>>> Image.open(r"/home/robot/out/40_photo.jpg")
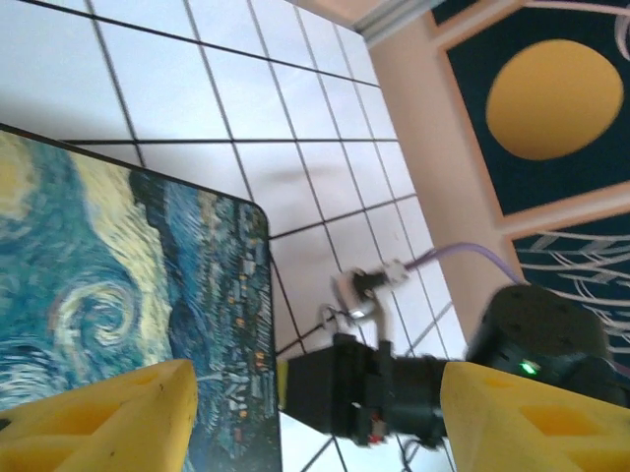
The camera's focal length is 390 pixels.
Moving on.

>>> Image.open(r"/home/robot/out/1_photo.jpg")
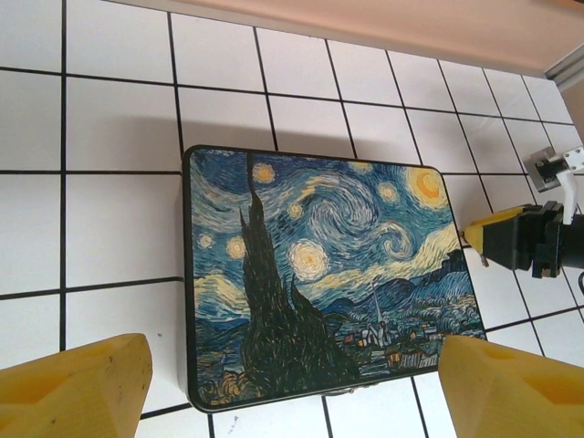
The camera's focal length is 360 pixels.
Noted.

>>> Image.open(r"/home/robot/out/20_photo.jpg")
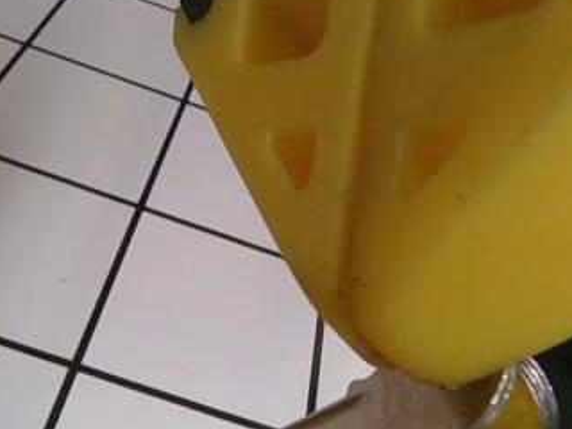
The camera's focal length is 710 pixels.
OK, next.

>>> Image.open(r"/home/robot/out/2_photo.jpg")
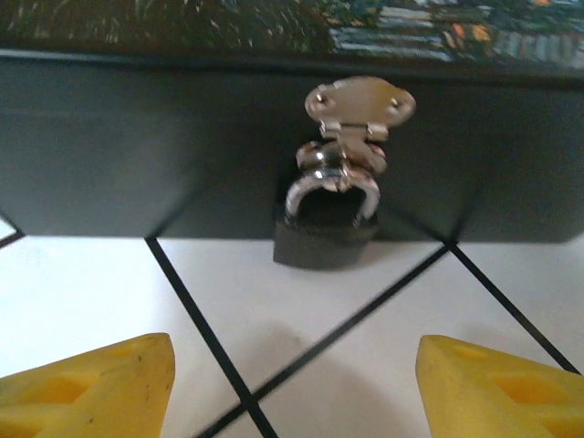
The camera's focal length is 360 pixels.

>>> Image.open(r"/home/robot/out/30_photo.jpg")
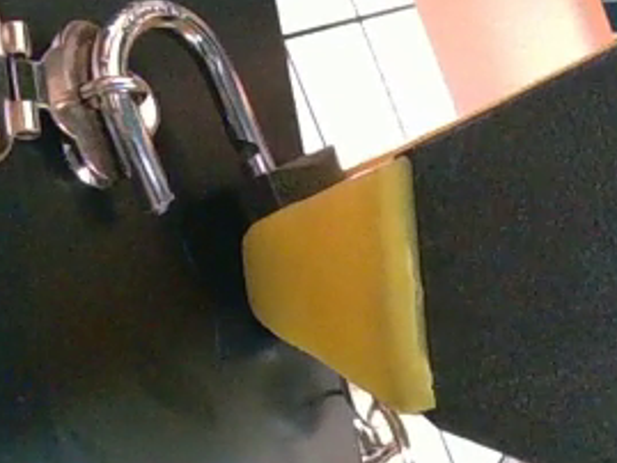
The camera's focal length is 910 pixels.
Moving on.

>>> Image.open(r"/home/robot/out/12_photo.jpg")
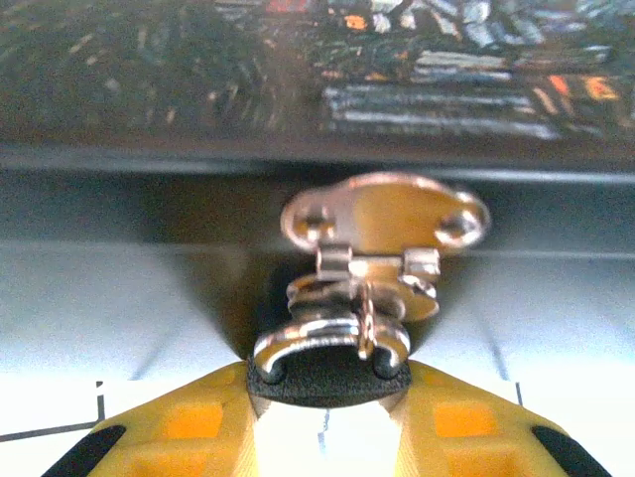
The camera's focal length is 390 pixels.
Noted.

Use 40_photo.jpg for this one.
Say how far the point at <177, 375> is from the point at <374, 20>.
Around 29.9 inches.
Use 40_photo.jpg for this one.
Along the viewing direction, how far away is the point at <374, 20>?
Depth: 27.5 inches.
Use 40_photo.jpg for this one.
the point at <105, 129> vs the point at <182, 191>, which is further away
That would be the point at <105, 129>.
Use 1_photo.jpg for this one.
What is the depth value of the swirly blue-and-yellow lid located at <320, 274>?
The depth is 10.3 inches.
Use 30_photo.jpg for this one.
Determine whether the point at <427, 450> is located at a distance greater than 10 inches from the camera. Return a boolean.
True
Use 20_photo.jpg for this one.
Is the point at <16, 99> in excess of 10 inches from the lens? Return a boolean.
True
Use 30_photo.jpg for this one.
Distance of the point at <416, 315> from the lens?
It's about 4.5 inches away.
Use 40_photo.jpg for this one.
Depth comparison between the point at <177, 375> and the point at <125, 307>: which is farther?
My answer is the point at <125, 307>.
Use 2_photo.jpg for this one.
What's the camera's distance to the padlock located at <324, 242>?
Depth: 4.5 inches.
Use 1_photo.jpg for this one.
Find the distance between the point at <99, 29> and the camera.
Somewhere near 14.2 inches.
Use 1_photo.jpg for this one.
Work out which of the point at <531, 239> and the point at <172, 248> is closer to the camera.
Looks like the point at <172, 248>.
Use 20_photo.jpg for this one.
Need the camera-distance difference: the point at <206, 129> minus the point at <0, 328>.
Around 5.5 inches deeper.
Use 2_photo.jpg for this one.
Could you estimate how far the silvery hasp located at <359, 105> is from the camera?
3.0 inches, roughly.
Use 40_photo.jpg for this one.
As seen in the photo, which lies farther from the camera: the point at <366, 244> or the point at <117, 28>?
That would be the point at <366, 244>.
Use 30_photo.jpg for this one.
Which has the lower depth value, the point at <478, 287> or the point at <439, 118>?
That's the point at <478, 287>.
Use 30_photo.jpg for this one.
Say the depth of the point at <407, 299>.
Around 4.5 inches.
